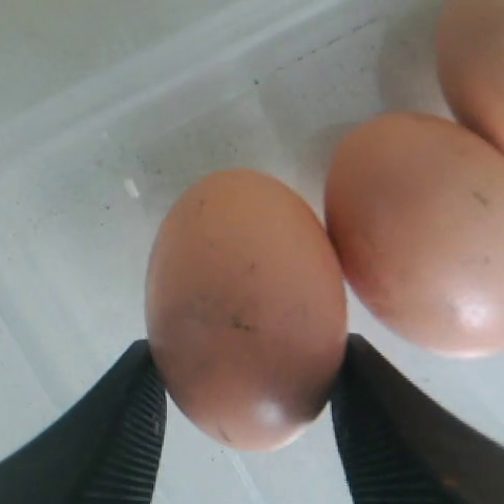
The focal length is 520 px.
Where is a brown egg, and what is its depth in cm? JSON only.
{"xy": [436, 226], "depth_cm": 10.1}
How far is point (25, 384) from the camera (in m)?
0.151
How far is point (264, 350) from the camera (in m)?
0.094
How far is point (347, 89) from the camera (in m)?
0.137
